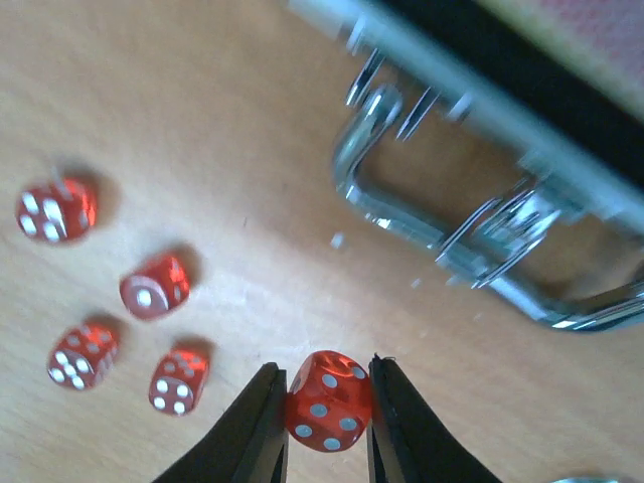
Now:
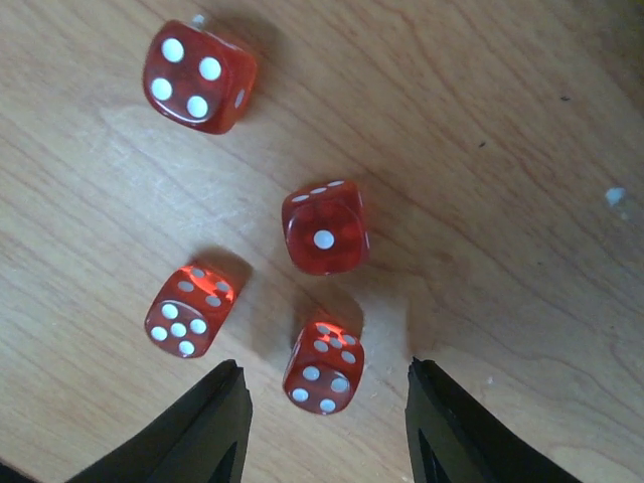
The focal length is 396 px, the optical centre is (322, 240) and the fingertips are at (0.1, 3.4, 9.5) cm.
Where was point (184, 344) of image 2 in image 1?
[75, 380]
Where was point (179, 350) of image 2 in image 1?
[74, 386]
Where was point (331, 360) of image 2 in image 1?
[177, 377]
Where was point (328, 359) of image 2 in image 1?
[174, 377]
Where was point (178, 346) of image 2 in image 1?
[72, 383]
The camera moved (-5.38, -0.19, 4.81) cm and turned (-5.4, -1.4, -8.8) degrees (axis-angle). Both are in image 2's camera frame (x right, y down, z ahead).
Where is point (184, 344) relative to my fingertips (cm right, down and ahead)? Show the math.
Same point in image 1: (75, 380)
Lens distortion: small
Without the rotation = (75, 380) rotated by (5.4, 1.4, 8.8) degrees = (79, 301)
Disparity in x = 79 - 184 = -105 px
Pixels from centre = 79 - 322 = -243 px
Depth = (focal length · move right - pixels from centre · move ahead) / disparity = (396 · (-5.38) - (-243) · 4.81) / (-105) = (-2130.48 - (-1168.83)) / (-105) = -961.65 / (-105) = 9.2 cm
Right of the camera = (x - centre x) · depth / focal length = (184 - 322) · 9.2 / 396 = -3.2 cm
Down from the camera = (y - centre y) · depth / focal length = (344 - 240) · 9.2 / 396 = 2.4 cm
From the fingertips = (right, down, depth) - fingertips = (-3.2, 2.4, 9.2) - (0.1, 3.4, 9.5) = (-3.3, -1.0, -0.3) cm
Between the fingers? maybe
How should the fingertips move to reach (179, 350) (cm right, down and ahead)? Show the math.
Same point in image 1: (74, 386)
Lens distortion: small
Without the rotation = (74, 386) rotated by (5.4, 1.4, 8.8) degrees = (77, 306)
Disparity in x = 77 - 179 = -102 px
Pixels from centre = 77 - 322 = -245 px
Depth = (focal length · move right - pixels from centre · move ahead) / disparity = (396 · (-5.38) - (-245) · 4.81) / (-102) = (-2130.48 - (-1178.45)) / (-102) = -952.03 / (-102) = 9.3 cm
Right of the camera = (x - centre x) · depth / focal length = (179 - 322) · 9.3 / 396 = -3.4 cm
Down from the camera = (y - centre y) · depth / focal length = (350 - 240) · 9.3 / 396 = 2.6 cm
From the fingertips = (right, down, depth) - fingertips = (-3.4, 2.6, 9.3) - (0.1, 3.4, 9.5) = (-3.5, -0.8, -0.2) cm
Between the fingers? maybe
